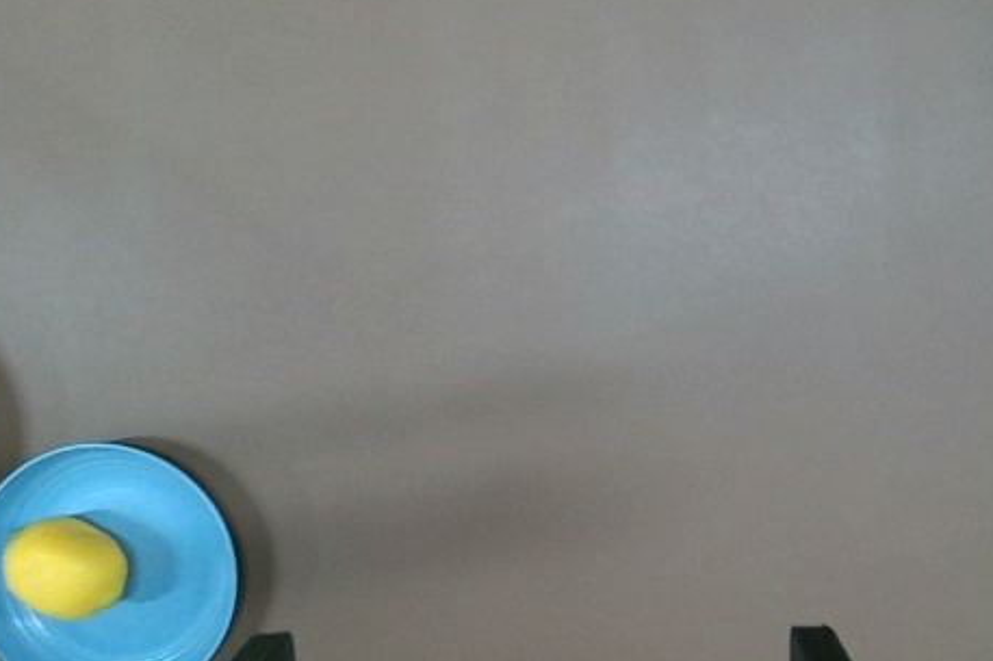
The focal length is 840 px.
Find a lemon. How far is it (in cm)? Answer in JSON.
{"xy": [63, 568], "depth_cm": 57.7}
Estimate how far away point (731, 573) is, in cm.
63.5
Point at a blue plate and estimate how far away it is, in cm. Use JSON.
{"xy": [115, 657], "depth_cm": 63.4}
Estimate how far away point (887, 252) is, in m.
0.617
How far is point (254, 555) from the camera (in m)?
0.640
